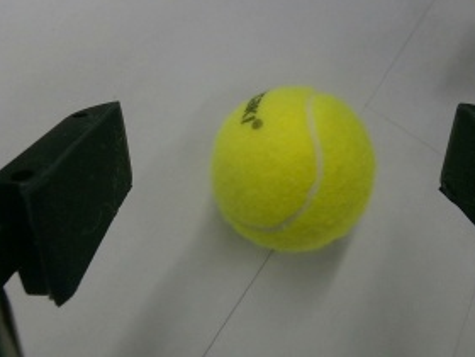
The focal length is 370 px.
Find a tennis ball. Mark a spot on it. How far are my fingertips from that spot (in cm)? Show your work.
Where the fingertips would meet: at (278, 137), depth ≈ 10.8 cm
Tennis ball: at (294, 157), depth ≈ 12.3 cm
Ahead = object depth - fingertip depth = 12.3 - 10.8 = 1.5 cm
Right of the fingertips ≈ 0.6 cm
Down from the fingertips ≈ 0.6 cm
Distance = sqrt(ahead^2 + right^2 + down^2) = sqrt(1.5^2 + 0.6^2 + 0.6^2) = 1.7 cm
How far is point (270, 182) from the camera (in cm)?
12.4
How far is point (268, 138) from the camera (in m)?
0.125
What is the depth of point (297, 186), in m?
0.123
